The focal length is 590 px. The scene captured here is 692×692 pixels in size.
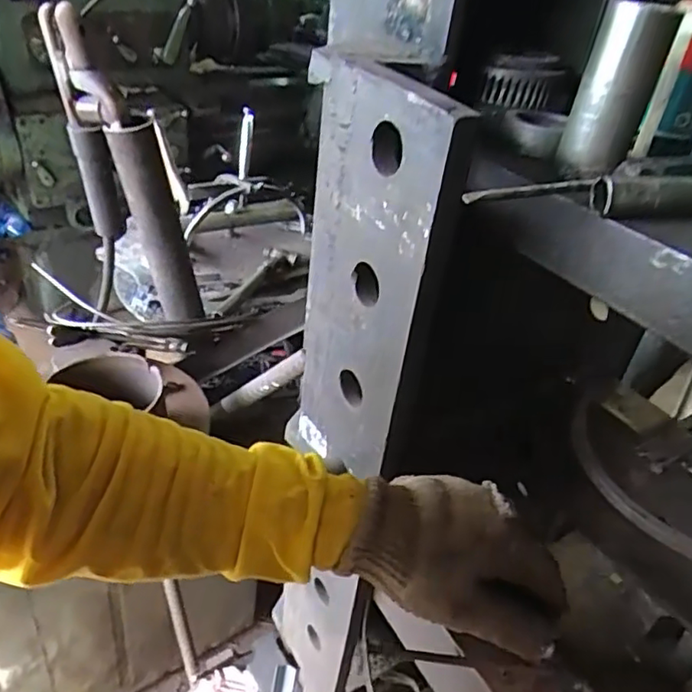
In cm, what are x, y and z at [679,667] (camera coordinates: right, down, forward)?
(73.0, 70.3, 130.1)

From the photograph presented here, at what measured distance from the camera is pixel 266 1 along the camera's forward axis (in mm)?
2141

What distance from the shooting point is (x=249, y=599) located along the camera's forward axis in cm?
124.7

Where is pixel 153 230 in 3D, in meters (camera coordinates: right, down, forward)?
(-0.219, -0.131, 0.670)

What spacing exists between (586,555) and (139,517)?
61.15 inches

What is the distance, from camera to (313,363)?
51.8 cm

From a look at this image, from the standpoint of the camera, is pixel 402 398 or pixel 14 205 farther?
pixel 14 205

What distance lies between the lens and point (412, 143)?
335 millimetres

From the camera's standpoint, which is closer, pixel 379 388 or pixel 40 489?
pixel 40 489

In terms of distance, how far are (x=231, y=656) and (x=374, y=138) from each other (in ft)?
3.192

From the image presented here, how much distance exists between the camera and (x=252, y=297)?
95.8cm

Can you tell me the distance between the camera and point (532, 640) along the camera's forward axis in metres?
0.345

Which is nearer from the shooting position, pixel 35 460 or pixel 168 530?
pixel 35 460

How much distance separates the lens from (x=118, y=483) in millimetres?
320

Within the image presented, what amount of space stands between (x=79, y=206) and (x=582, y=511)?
1816 mm

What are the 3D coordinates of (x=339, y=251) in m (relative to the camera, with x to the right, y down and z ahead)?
(-0.004, -0.068, 0.430)

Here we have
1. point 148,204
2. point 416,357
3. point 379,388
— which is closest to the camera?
point 379,388

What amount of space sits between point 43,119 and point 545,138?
175.6 centimetres

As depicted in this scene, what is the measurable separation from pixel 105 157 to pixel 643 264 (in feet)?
1.756

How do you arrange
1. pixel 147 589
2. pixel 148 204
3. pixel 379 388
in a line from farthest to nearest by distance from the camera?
pixel 147 589 > pixel 148 204 > pixel 379 388

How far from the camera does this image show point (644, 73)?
13.92 inches

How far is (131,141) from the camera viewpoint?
0.597 meters

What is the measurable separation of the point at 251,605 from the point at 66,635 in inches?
16.27
